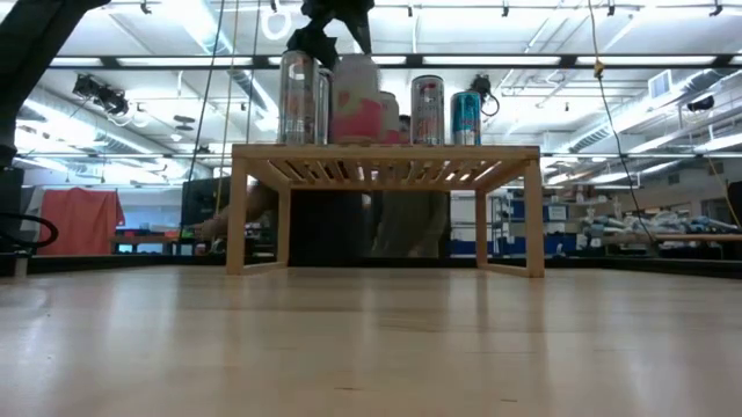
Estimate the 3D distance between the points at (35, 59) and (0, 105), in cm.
6.1
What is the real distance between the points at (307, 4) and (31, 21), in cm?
30.6
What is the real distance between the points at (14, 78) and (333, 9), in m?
0.368
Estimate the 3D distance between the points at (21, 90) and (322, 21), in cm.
36.4
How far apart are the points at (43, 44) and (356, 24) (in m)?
0.350
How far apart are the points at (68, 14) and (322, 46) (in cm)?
29.8
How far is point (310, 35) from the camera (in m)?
0.551
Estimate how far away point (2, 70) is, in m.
0.387
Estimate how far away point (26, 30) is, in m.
0.397
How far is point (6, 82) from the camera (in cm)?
38.8
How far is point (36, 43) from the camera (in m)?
0.400
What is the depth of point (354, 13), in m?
0.489
